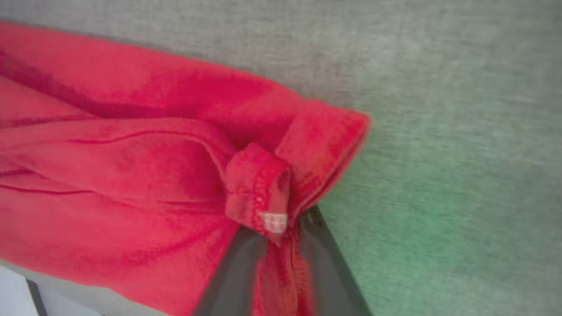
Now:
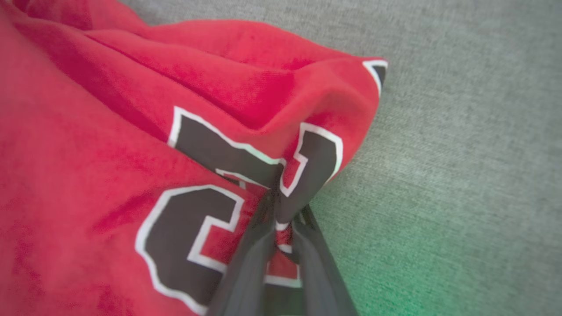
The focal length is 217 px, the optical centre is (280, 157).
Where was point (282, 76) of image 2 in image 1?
moved
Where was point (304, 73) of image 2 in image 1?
moved
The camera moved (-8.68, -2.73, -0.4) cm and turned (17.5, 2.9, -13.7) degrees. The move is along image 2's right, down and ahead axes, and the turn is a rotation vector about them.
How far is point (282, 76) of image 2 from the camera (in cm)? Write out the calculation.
Same point in image 1: it moved, so can't triangulate
Estimated depth: about 7.8 cm
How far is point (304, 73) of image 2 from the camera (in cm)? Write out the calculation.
Same point in image 1: it moved, so can't triangulate
Estimated depth: about 7.5 cm
